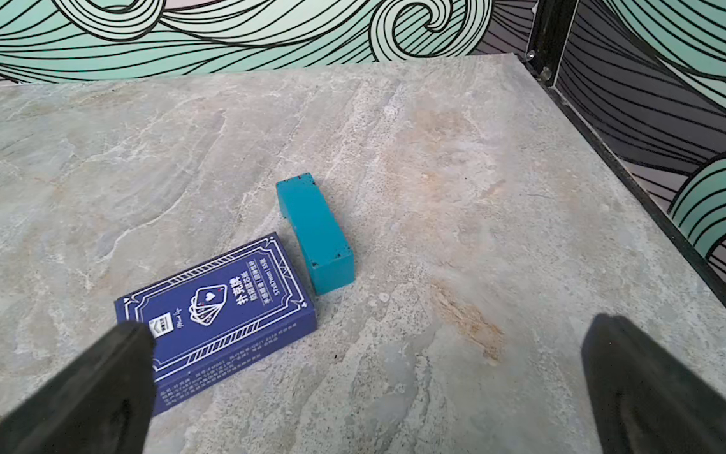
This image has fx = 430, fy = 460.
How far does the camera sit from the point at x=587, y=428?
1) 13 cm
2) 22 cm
2) 22 cm
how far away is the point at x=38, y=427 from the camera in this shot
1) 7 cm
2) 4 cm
1) 7 cm
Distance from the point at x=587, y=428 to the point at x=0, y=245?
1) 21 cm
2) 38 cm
2) 38 cm
